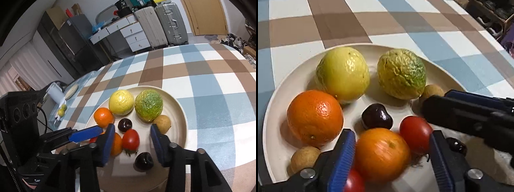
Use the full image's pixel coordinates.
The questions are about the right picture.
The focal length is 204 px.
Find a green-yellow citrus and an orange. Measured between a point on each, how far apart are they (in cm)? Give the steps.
Green-yellow citrus: at (401, 74), depth ≈ 17.9 cm
Orange: at (382, 158), depth ≈ 12.2 cm
Offset across the image ≈ 5.7 cm
Depth offset = 17.9 - 12.2 = 5.7 cm
Straight-line distance = sqrt(offset across the image^2 + depth offset^2) = sqrt(5.7^2 + 5.7^2) = 8.1 cm
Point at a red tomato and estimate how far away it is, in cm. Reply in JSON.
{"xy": [416, 134], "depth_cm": 15.0}
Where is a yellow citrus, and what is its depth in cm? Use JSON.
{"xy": [343, 74], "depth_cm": 15.4}
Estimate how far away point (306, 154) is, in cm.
11.8
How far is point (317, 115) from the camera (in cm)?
12.7
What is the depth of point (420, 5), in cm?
40.2
